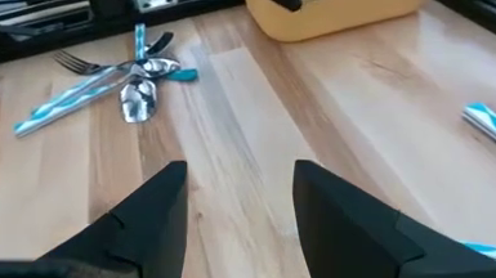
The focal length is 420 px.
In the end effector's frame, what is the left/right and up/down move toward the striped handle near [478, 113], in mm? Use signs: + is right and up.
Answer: [+194, -58]
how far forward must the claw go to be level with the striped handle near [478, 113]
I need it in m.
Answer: 0.193
